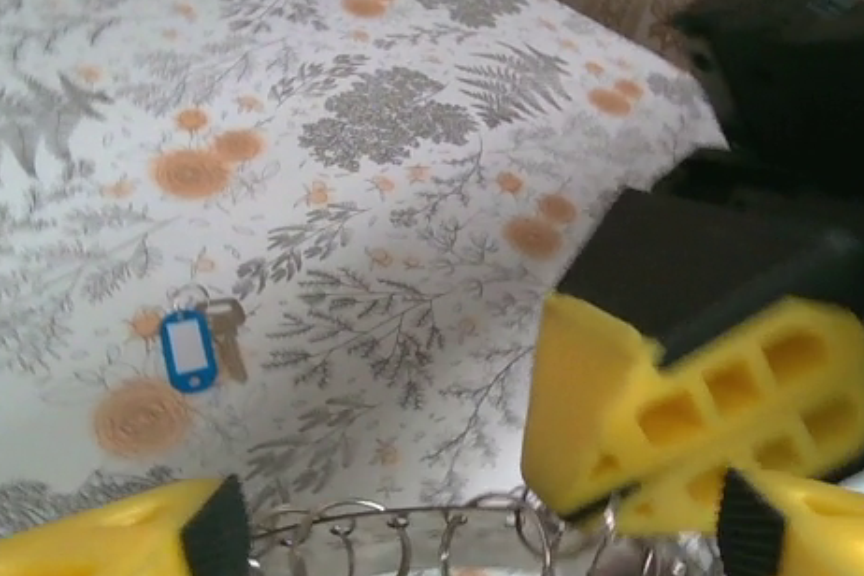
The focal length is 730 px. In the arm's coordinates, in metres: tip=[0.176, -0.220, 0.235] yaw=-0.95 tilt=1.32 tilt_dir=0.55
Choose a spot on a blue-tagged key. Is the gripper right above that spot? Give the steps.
Blue-tagged key: at (191, 346)
Where the gripper would land: below the image
Error right in the image ≈ -0.092 m
Error up in the image ≈ 0.188 m
Image right, in the arm's axes = (cos(yaw), sin(yaw)) = (cos(-0.95), sin(-0.95)) = (0.582, -0.813)
Image up, in the arm's axes = (-sin(yaw), cos(yaw)) = (0.813, 0.582)
Move = error right × image right + error up × image up = -0.092 × (0.582, -0.813) + 0.188 × (0.813, 0.582) = (0.099, 0.184) m
New position = tip + move = (0.176, -0.220) + (0.099, 0.184) = (0.275, -0.036) m
Distance to move = √(0.099² + 0.184²) = 0.209 m
Lined up (within 0.02 m)? 0.209 ≥ 0.02, so no
